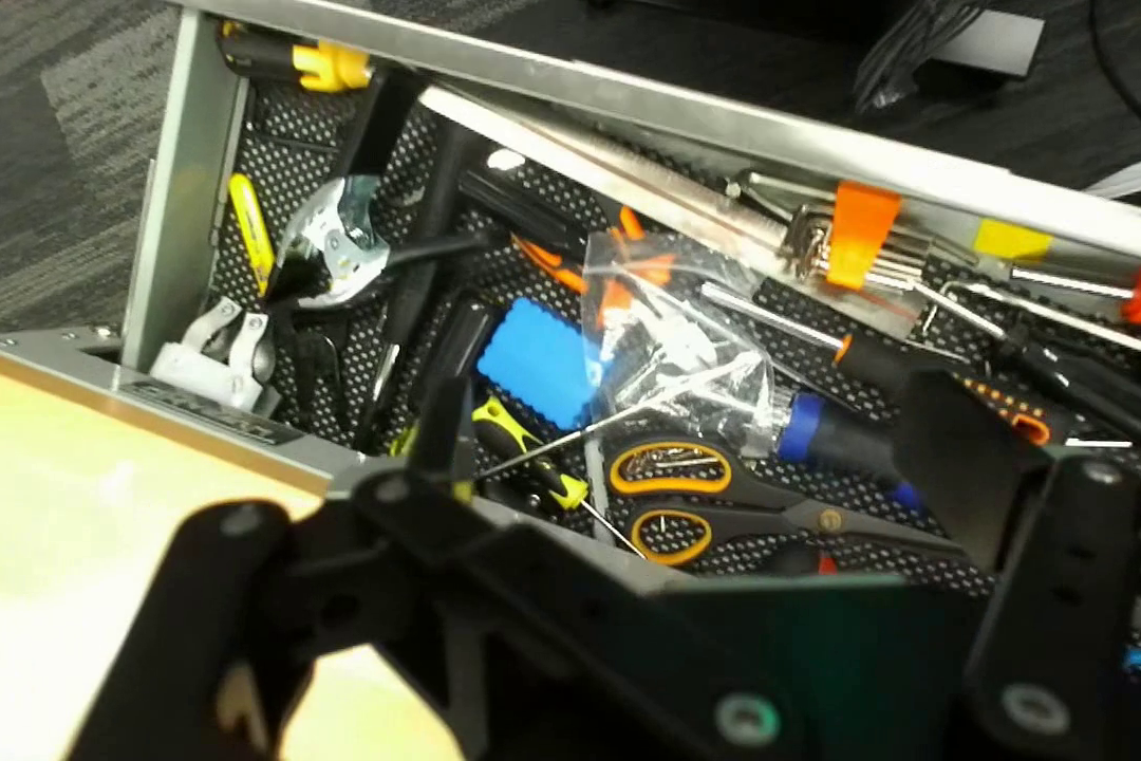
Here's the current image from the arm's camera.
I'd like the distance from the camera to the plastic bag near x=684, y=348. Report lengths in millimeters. 408 mm
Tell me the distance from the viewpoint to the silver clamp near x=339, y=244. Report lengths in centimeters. 43.8 cm
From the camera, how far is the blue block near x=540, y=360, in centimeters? 42.8 cm
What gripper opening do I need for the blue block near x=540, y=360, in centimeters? 6.7 cm
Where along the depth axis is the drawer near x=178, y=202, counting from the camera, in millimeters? 464 mm
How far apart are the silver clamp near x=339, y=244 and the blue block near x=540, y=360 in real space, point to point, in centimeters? 13.2 cm
